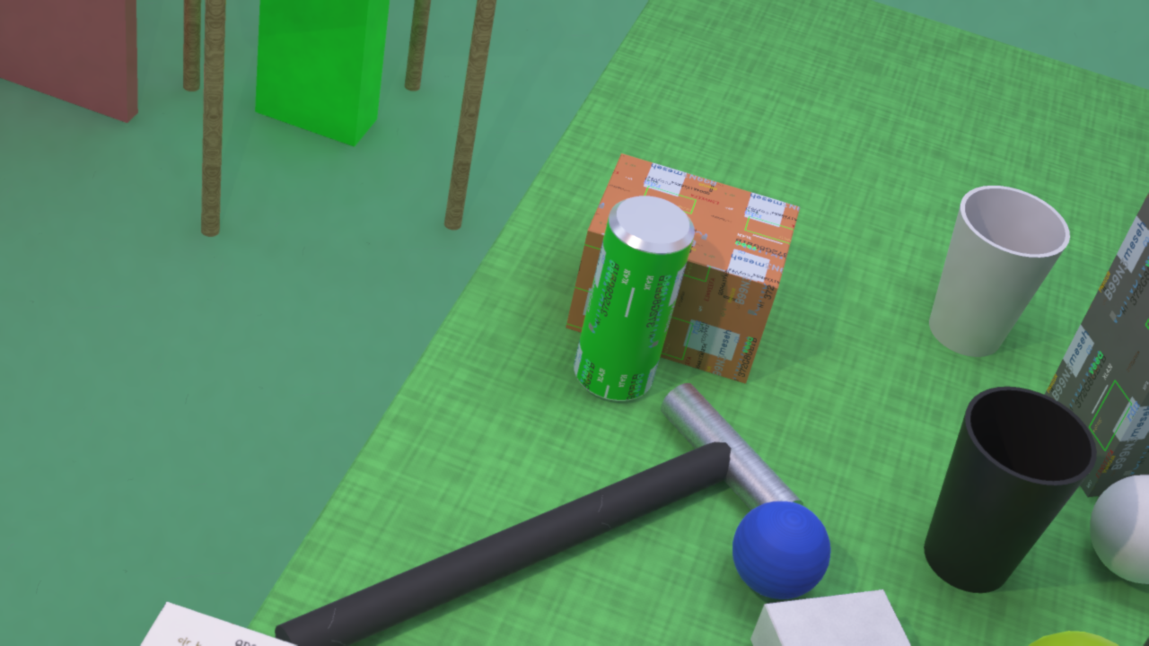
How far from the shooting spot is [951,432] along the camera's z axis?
3.537 ft

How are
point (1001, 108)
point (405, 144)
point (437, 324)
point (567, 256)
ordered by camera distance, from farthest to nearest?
point (405, 144) > point (437, 324) > point (1001, 108) > point (567, 256)

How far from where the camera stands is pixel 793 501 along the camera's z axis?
0.97 m

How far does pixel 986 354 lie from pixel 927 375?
0.05 meters

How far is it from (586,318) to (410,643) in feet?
0.81

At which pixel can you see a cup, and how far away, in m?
[994,272], 1.079 m

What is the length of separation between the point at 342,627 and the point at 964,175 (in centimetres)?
69.0

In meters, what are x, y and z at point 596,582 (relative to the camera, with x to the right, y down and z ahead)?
(0.013, 0.150, 0.933)

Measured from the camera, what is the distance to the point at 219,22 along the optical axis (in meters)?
2.21

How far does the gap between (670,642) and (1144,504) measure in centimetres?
30.2

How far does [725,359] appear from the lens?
1069 mm

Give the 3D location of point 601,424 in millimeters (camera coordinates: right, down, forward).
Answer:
(17, 65, 1028)

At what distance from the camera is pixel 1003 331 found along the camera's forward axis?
3.688 ft

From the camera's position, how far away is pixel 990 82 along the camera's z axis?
1419 mm

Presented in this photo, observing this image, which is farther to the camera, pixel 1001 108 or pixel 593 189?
pixel 1001 108

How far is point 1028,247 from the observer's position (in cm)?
112.9

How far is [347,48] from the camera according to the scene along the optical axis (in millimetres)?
2566

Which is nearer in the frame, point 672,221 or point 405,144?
point 672,221
